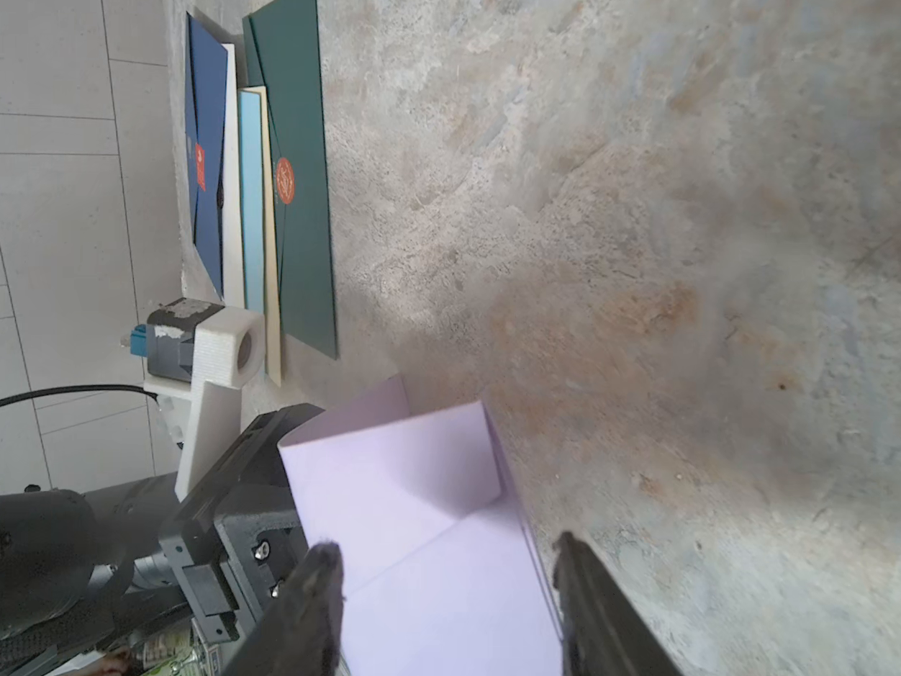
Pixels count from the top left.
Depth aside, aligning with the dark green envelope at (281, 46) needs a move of 11.6 cm to the left and 7.7 cm up.
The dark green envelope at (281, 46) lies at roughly 33.1 cm from the camera.
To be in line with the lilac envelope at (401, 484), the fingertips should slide 1.1 cm to the left.
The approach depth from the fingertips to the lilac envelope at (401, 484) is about 2.2 cm.
